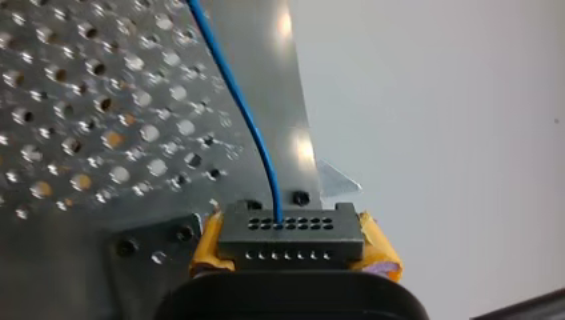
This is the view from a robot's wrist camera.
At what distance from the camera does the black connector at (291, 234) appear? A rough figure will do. about 11 cm
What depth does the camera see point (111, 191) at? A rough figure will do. about 22 cm
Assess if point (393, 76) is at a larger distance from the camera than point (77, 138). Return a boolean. true
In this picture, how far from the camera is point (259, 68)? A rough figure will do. about 24 cm
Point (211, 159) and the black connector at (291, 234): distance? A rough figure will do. about 13 cm
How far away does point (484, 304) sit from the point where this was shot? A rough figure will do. about 33 cm
